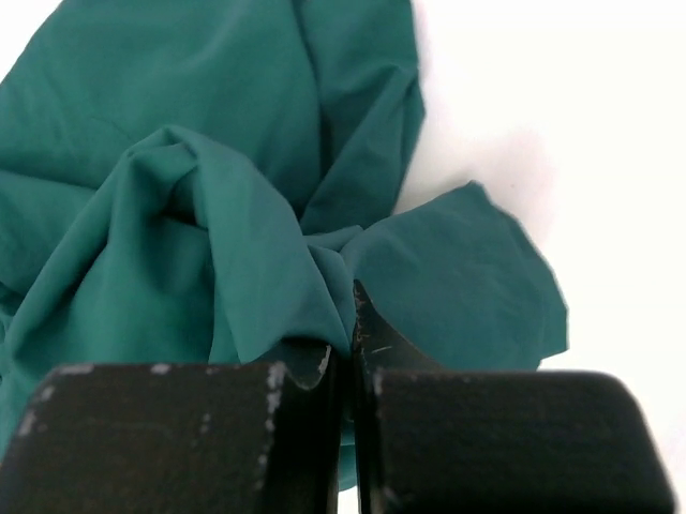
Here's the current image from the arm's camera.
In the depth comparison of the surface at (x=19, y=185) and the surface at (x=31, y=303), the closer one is the surface at (x=31, y=303).
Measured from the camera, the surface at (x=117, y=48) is 11 in away.
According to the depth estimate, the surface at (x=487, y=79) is 11 in from the camera.
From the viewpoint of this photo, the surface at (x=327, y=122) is 10 in away.
